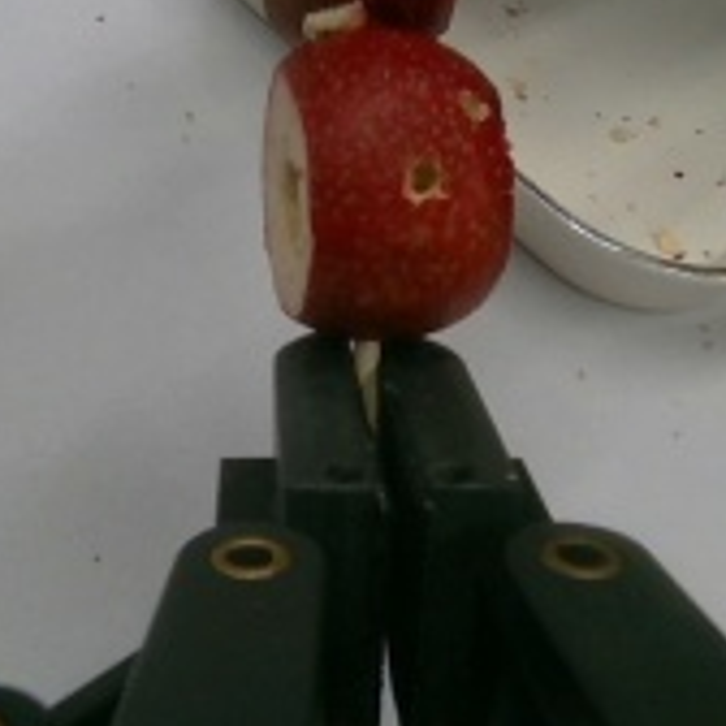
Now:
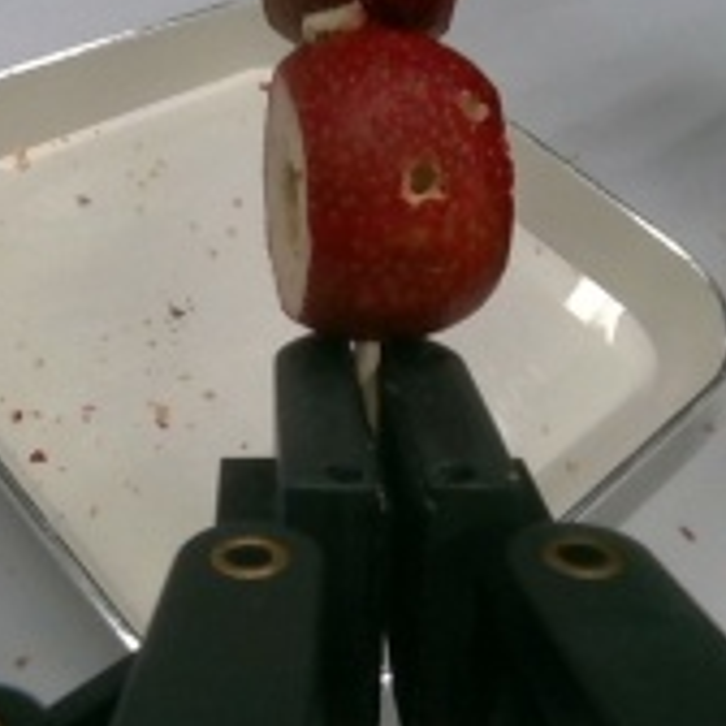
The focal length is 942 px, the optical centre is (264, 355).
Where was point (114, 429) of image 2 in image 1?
hidden
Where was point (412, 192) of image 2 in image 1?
moved
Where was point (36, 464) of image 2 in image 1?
hidden
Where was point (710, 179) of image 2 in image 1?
out of view
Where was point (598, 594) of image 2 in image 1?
on the gripper
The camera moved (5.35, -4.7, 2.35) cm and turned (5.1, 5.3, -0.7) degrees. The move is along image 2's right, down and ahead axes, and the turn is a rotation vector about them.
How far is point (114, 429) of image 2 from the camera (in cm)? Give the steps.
Same point in image 1: hidden, so can't triangulate
Estimated depth ≈ 17.2 cm
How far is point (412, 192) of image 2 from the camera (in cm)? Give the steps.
Same point in image 1: it moved, so can't triangulate
Estimated depth ≈ 8.6 cm
